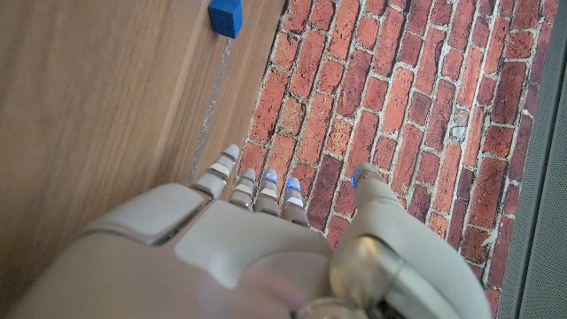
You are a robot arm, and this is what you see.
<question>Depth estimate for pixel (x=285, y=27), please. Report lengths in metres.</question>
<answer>About 0.555 metres.</answer>
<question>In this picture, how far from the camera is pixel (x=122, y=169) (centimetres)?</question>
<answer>14.5 centimetres from the camera.</answer>
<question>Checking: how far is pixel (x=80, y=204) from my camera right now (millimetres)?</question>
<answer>Roughly 120 millimetres from the viewpoint.</answer>
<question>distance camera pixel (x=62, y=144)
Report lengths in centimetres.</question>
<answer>10.2 centimetres.</answer>
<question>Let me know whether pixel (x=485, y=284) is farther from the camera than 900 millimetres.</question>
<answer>No.</answer>
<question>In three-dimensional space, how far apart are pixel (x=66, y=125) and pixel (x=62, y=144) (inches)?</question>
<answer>About 0.4 inches apart.</answer>
